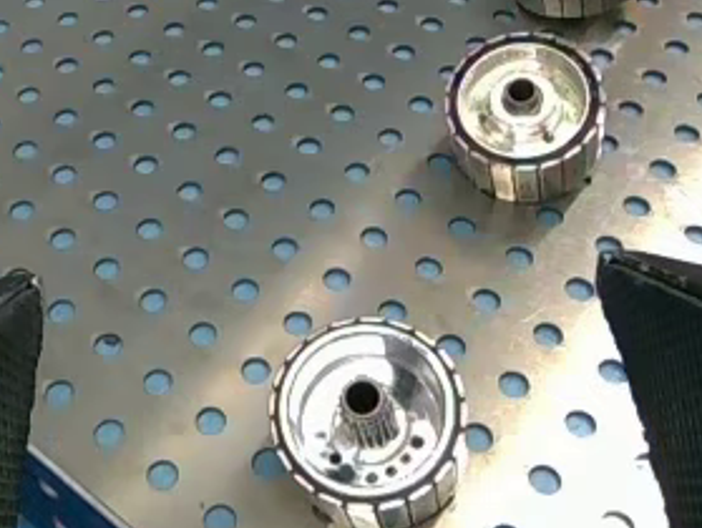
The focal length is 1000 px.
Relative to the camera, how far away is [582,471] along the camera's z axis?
21.6 cm

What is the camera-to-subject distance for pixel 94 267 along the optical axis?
0.245 meters

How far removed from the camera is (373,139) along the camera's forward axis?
274 millimetres

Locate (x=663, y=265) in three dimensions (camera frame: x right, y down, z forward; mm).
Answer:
(30, 0, 102)

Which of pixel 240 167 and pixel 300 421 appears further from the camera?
pixel 240 167

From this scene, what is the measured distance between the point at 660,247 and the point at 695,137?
0.043 m

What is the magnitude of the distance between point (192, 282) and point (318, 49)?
0.299 ft

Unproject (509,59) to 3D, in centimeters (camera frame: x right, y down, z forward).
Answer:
(4.2, -5.5, 26.8)

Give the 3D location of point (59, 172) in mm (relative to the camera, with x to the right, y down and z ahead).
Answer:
(-81, -25, 266)

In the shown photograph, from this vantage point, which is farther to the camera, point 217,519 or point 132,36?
point 132,36

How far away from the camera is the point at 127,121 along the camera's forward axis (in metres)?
0.276

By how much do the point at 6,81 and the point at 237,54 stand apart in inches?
2.77

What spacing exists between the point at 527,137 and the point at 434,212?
3.1 centimetres

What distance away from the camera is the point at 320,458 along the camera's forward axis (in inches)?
7.95

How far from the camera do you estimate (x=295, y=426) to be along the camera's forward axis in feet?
0.674

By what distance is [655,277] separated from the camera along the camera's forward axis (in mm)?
101

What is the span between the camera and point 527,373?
0.229m

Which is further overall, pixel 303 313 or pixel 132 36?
pixel 132 36

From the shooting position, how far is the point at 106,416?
221 mm

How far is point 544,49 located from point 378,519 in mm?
134

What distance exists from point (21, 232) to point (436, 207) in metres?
0.108
